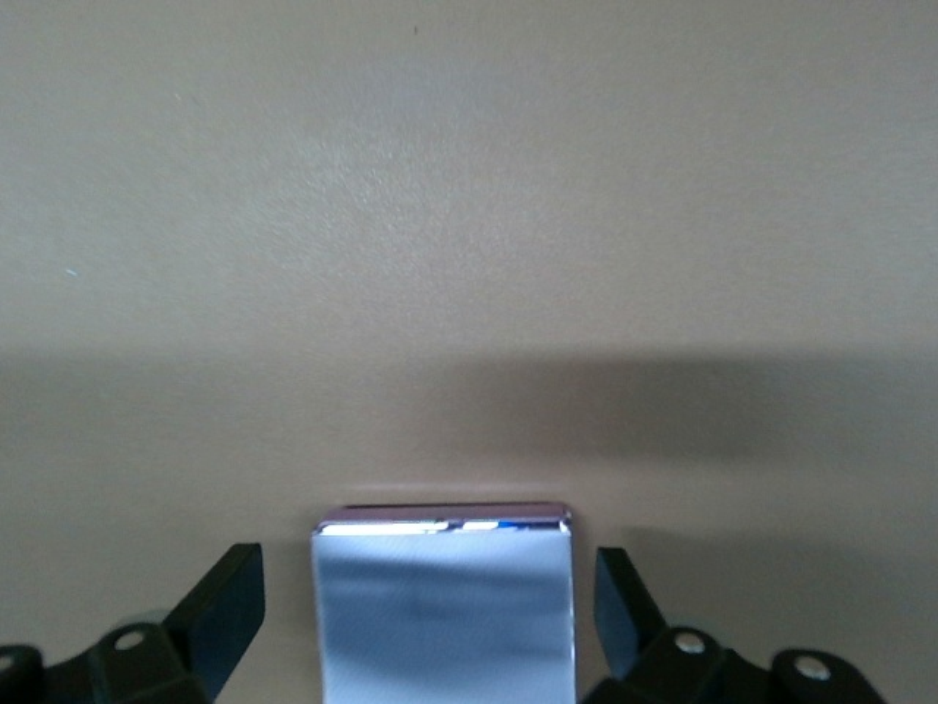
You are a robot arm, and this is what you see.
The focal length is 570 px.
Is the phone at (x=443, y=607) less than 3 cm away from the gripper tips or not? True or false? true
